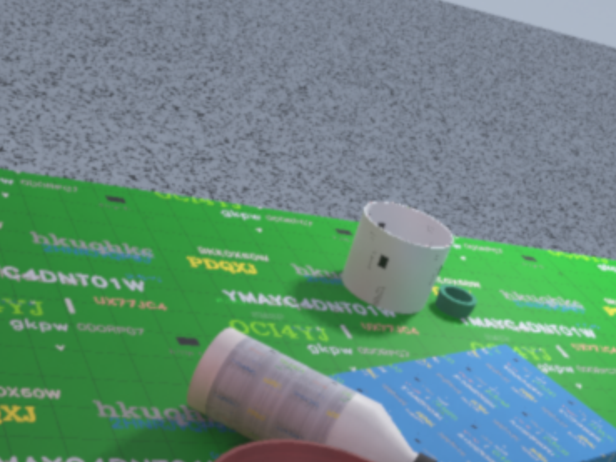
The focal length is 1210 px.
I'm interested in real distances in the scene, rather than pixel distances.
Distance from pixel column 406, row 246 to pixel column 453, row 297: 118 millimetres
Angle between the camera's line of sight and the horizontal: 22 deg
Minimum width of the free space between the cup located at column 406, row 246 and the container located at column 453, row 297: 10 millimetres
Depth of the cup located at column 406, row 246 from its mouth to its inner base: 66 millimetres
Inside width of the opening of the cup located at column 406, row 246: 88 millimetres
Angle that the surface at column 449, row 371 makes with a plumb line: 90 deg
